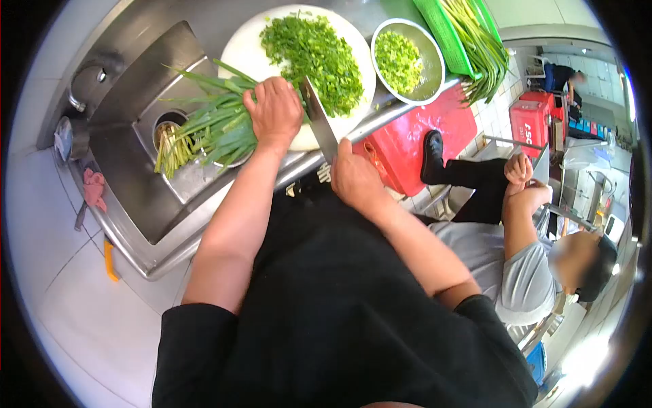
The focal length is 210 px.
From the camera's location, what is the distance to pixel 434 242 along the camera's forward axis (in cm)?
31.6

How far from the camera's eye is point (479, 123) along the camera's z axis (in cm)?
177.3

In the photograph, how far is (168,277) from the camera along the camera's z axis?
0.522 meters

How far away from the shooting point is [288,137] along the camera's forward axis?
396mm

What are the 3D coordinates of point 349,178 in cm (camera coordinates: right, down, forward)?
(4.0, -2.5, 36.7)

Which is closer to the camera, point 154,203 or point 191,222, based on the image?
point 191,222

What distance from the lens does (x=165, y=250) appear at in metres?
0.510

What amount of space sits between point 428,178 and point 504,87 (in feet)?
7.844

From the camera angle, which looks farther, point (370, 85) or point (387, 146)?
point (387, 146)

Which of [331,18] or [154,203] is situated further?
[154,203]

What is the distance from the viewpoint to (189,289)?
0.623ft

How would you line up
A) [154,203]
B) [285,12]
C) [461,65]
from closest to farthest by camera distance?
[285,12], [461,65], [154,203]

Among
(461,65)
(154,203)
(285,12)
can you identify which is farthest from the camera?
(154,203)

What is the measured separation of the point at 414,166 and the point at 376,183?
684 millimetres

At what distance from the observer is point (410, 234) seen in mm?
328

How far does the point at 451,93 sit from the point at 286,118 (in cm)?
102.3

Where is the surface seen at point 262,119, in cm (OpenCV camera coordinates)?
(-12.5, -14.2, 37.8)

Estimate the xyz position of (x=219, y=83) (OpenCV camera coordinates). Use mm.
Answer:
(-217, -221, 340)

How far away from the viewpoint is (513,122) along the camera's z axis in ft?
6.010

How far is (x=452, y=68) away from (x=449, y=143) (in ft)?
1.684

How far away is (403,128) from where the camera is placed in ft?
2.947

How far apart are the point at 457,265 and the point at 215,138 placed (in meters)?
0.516

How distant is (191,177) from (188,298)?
77.9 cm
